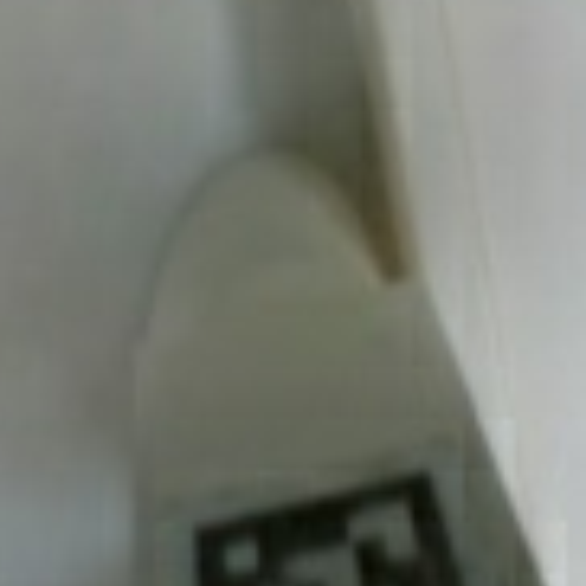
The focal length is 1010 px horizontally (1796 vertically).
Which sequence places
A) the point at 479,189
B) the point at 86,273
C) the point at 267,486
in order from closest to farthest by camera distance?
the point at 267,486
the point at 479,189
the point at 86,273

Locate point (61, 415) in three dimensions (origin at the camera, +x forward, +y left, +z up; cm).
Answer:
(13.4, 3.1, -0.9)

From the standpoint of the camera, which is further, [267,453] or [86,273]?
[86,273]

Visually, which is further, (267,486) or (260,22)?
(260,22)

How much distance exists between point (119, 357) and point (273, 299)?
32mm

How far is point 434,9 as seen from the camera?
105 millimetres

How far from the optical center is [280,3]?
0.417 feet

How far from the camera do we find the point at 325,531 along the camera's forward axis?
0.270 feet

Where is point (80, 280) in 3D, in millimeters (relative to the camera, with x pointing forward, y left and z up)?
(131, 27, 1)

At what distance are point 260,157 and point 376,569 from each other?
0.186ft

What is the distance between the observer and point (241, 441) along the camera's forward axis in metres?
0.09

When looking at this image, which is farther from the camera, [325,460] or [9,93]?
[9,93]

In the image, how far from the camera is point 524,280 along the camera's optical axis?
11.2 centimetres

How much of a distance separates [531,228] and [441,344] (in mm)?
17

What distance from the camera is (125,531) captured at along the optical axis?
138mm

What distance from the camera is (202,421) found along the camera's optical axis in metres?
0.09

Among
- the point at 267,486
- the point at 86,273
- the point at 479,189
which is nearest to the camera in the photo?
the point at 267,486

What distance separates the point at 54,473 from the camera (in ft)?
0.44

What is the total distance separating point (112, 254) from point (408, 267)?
0.129ft

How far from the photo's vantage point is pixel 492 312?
0.11 m

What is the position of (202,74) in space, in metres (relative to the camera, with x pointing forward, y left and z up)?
(0.128, 0.011, 0.016)

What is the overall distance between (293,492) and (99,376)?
53 mm
